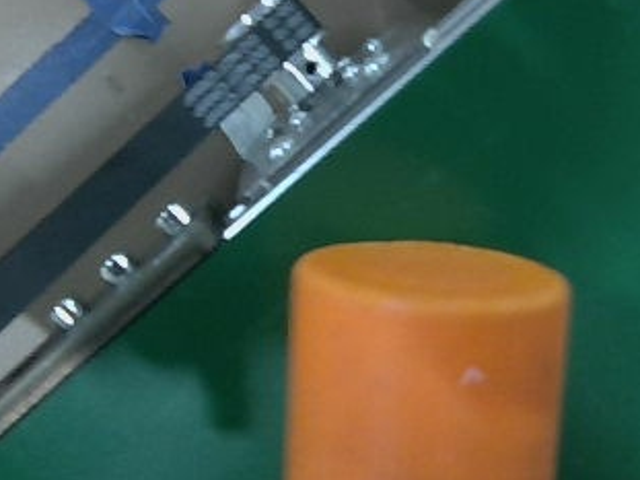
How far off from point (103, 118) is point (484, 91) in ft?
0.36

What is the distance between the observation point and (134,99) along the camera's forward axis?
24.4 centimetres

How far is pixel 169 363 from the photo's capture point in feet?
0.61

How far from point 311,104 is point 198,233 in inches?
1.49

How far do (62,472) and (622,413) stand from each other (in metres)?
0.11

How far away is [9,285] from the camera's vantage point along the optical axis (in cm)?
19.0

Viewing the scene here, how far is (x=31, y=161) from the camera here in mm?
246

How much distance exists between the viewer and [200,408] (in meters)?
0.19

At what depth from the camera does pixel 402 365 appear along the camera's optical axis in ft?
0.45

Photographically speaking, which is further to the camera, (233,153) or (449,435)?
(233,153)

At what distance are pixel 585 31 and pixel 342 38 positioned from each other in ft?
0.27

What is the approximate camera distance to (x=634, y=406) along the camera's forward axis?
193mm

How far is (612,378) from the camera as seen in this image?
192 mm

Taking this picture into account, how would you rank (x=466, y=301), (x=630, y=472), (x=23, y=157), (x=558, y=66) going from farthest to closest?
(x=23, y=157) → (x=630, y=472) → (x=558, y=66) → (x=466, y=301)

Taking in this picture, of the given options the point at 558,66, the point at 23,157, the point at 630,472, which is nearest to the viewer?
the point at 558,66

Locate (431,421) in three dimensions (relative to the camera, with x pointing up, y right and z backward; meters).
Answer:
(-0.026, 0.016, -0.139)

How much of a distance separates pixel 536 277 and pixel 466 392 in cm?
2.7

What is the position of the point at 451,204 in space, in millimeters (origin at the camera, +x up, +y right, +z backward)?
(7, 25, -180)

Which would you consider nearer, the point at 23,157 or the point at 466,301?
the point at 466,301

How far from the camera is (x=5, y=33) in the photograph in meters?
0.24

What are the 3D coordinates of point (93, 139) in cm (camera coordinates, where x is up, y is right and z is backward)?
(2.6, -5.8, -24.6)

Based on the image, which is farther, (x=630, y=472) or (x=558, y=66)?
(x=630, y=472)
